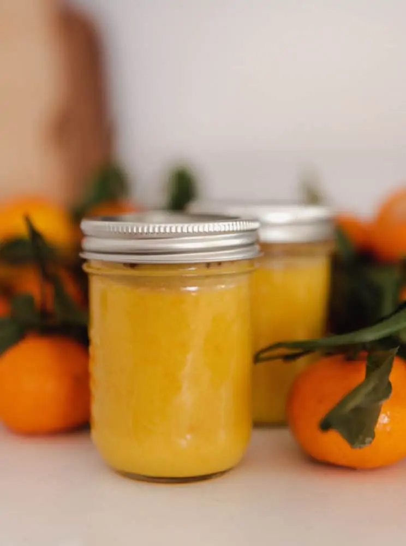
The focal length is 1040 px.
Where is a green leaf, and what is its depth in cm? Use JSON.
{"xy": [363, 402], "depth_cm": 40.4}
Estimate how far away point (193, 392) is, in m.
0.429
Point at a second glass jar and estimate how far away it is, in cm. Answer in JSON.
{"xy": [284, 292], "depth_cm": 48.8}
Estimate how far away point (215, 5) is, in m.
0.680
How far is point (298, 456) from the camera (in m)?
0.466
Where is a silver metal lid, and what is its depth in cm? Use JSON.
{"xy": [168, 238], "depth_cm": 41.5}
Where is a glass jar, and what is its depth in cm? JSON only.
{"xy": [171, 343], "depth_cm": 42.4}
